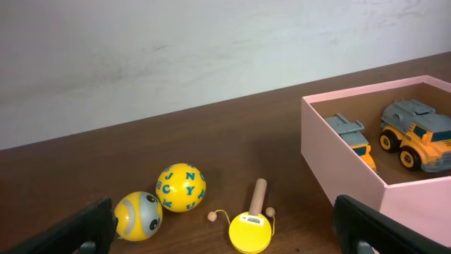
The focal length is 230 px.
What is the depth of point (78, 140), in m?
0.564
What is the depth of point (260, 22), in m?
0.553
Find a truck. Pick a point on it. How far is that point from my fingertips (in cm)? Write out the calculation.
Where the fingertips would meet: pixel (223, 208), depth ≈ 9.5 cm
Truck: pixel (416, 134), depth ≈ 29.6 cm
Forward = object depth - fingertip depth = 29.6 - 9.5 = 20.1 cm
Right of the fingertips ≈ 24.9 cm
Down from the fingertips ≈ -2.5 cm
Total distance = sqrt(forward^2 + right^2 + down^2) = sqrt(20.1^2 + 24.9^2 + (-2.5)^2) = 32.1 cm
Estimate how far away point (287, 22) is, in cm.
56.5
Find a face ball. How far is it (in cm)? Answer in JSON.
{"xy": [138, 211], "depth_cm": 26.1}
